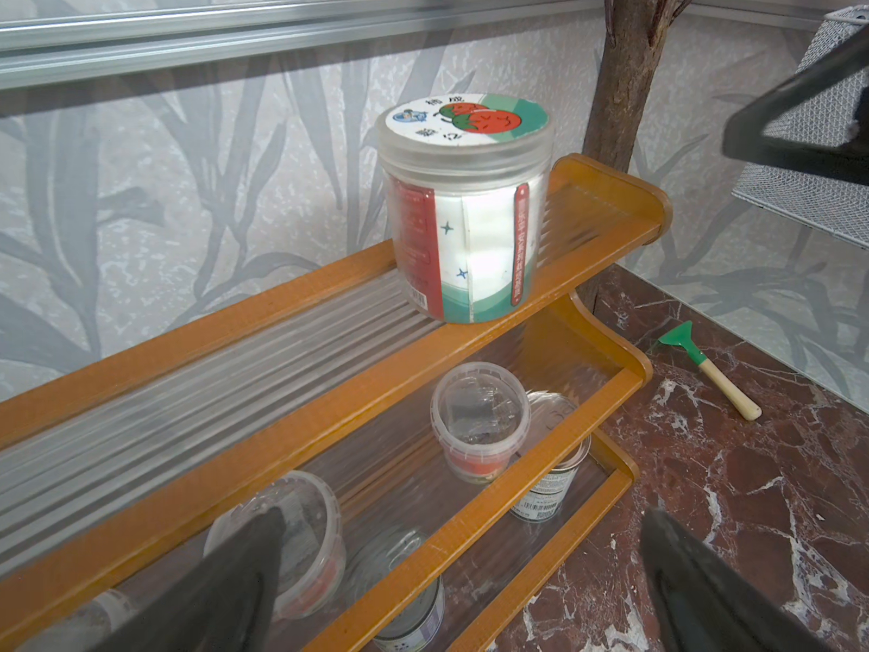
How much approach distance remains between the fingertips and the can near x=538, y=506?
approximately 184 millimetres

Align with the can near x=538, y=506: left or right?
right

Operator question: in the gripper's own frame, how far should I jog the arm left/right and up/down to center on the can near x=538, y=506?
79 millimetres right; 225 millimetres down

